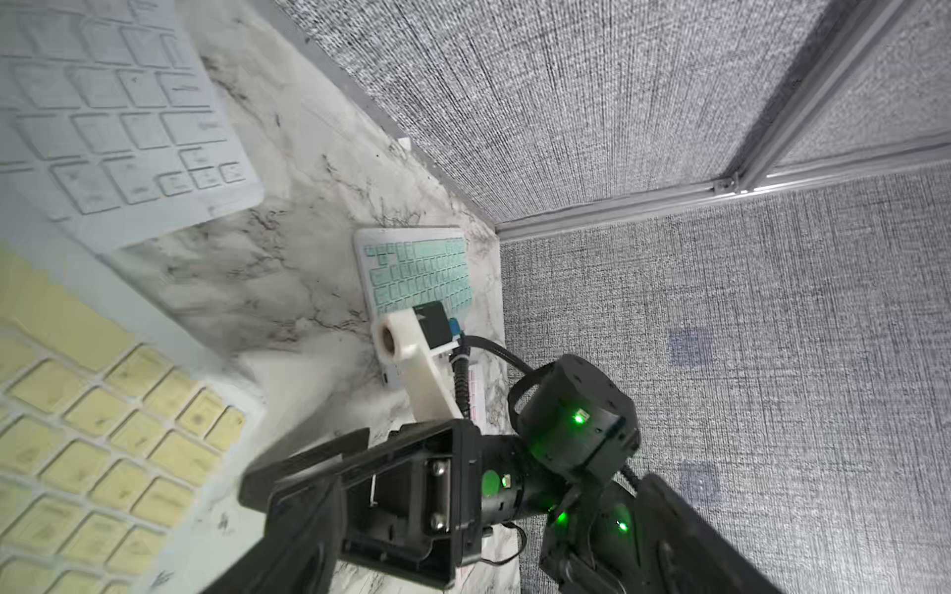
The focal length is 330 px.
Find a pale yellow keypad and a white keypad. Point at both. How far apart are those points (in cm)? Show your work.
Pale yellow keypad: pixel (100, 409), depth ≈ 14.0 cm
White keypad: pixel (100, 130), depth ≈ 14.7 cm
Offset in the image plane ≈ 11.4 cm
Depth offset = 14.7 - 14.0 = 0.7 cm
Straight-line distance = √(offset in the image plane² + depth offset²) = √(11.4² + 0.7²) = 11.4 cm
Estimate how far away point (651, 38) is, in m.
0.335
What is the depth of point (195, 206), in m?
0.179
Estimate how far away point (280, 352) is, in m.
0.219
